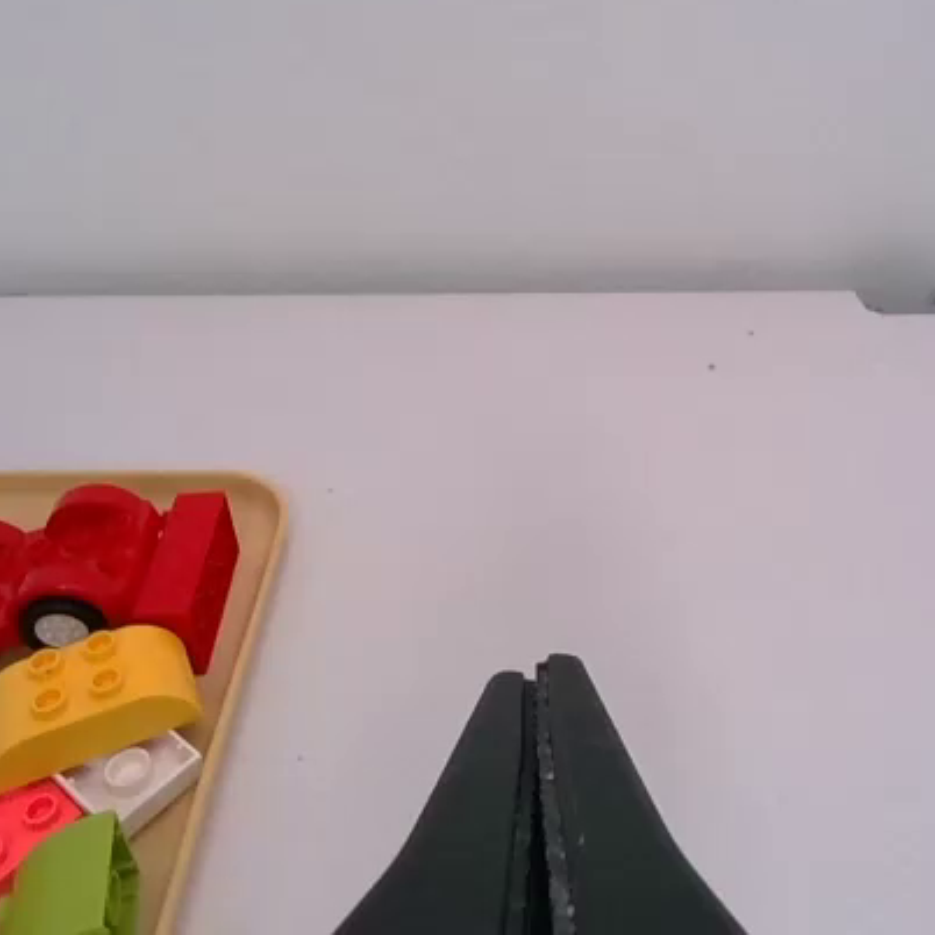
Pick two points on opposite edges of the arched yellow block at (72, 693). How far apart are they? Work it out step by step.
Actual size ≈ 3.5 cm
Opposite edges: (56, 649), (96, 756)
Size in the image = √((96 − 56)² + (756 − 649)²) = 114 px
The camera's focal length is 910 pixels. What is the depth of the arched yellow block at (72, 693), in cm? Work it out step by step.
Depth = focal length × actual size / size in the image = 910 × 3.5 / 114 = 27.9 cm
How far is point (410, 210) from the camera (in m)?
0.562
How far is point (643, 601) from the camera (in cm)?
35.4
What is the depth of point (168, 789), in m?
0.273
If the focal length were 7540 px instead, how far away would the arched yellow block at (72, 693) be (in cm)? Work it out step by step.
Depth = focal length × actual size / size in the image = 7540 × 3.5 / 114 = 231.5 cm
